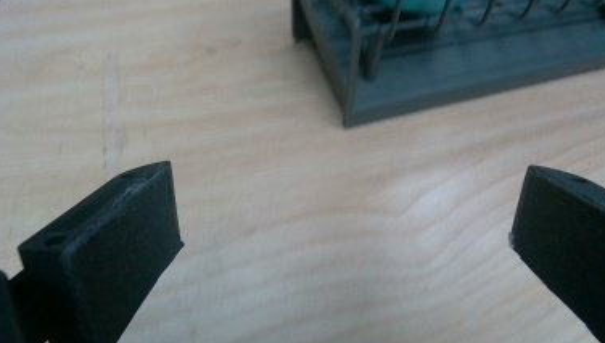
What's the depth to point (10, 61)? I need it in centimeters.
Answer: approx. 22.4 centimeters
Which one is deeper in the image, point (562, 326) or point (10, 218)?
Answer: point (10, 218)
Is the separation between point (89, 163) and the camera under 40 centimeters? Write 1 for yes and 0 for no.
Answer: 1
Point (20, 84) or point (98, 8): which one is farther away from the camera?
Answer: point (98, 8)
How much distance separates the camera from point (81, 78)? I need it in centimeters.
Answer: approx. 21.5 centimeters
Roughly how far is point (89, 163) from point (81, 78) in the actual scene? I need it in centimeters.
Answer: approx. 7.5 centimeters
